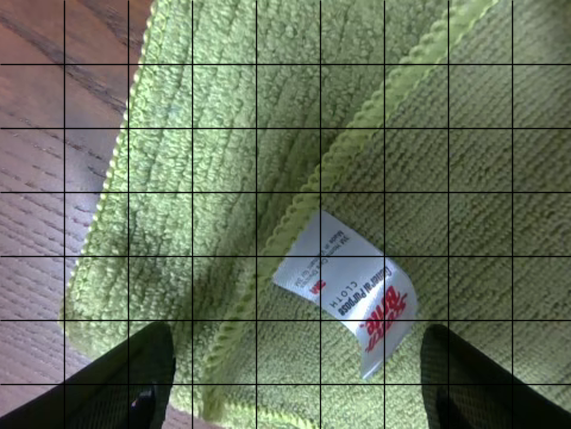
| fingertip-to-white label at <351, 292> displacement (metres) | right by 0.014 / up by 0.017 / forward by 0.002 |
